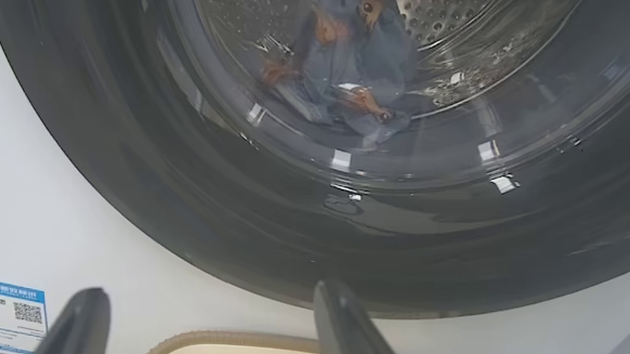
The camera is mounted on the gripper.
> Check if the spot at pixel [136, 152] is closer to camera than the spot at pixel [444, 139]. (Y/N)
Y
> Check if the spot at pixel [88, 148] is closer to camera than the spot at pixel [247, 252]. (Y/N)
Y
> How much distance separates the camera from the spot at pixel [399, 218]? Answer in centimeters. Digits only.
36.7
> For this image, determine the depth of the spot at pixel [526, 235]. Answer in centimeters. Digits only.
35.9
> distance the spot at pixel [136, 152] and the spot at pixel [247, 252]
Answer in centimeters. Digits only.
10.3
